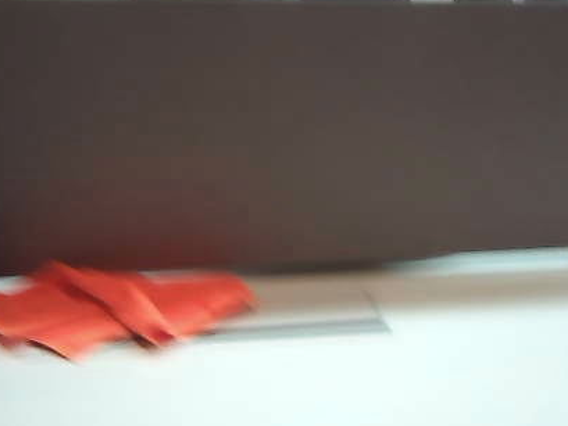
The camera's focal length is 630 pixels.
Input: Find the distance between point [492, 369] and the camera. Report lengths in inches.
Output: About 24.0 inches.
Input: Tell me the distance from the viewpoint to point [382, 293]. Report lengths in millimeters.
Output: About 766 millimeters.
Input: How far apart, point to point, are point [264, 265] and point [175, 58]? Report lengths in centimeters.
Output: About 26.8 centimeters.
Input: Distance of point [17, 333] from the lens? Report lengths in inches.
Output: About 25.6 inches.
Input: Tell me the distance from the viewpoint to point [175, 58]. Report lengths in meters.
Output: About 0.677 meters.
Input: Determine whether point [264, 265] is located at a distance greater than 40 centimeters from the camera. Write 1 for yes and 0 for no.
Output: 1
